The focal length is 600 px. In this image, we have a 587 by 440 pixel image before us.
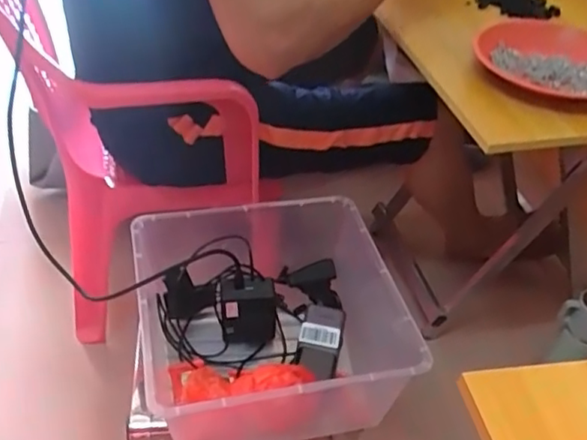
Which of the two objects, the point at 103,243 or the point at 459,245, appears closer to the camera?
the point at 103,243

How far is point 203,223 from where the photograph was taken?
832 millimetres

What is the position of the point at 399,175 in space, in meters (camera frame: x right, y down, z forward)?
(0.230, -0.097, 1.321)

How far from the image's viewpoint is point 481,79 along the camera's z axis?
2.544 ft

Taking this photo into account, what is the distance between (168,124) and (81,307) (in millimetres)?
442

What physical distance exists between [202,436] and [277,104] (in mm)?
498

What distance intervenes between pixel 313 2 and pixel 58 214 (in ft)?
2.903

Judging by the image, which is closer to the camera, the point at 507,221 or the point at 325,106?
the point at 325,106

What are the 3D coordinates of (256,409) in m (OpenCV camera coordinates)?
(-0.038, 0.195, 0.611)

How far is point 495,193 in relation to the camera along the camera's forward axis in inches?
57.46

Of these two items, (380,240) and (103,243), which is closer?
(103,243)

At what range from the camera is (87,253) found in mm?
1060

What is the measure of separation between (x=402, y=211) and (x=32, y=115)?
0.795 metres

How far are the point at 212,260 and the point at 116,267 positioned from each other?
344 millimetres

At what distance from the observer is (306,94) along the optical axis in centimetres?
93.7

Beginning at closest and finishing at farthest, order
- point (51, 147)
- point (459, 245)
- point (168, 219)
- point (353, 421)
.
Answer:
point (353, 421) < point (168, 219) < point (51, 147) < point (459, 245)

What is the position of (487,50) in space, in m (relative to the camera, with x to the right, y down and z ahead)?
(0.252, -0.219, 0.803)

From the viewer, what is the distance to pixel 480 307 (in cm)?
122.9

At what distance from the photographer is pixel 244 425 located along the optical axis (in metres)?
0.643

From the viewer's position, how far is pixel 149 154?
33.82 inches

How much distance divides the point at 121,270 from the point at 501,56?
703 mm

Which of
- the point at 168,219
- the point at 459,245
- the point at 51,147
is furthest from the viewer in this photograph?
the point at 459,245

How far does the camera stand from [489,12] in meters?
0.957
